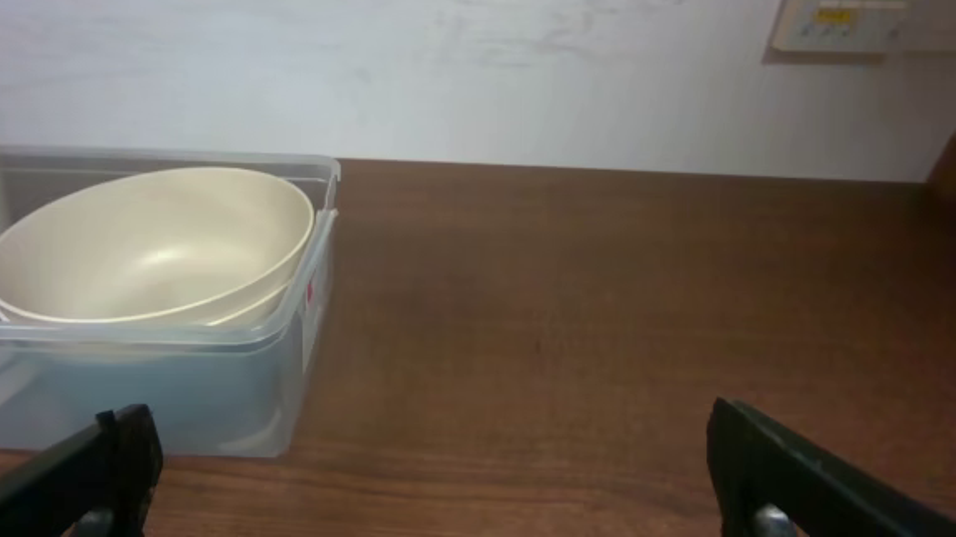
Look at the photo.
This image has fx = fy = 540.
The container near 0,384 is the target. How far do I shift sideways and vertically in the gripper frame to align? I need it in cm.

left 19.1 cm / down 9.1 cm

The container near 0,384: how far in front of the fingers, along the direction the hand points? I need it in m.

0.119 m

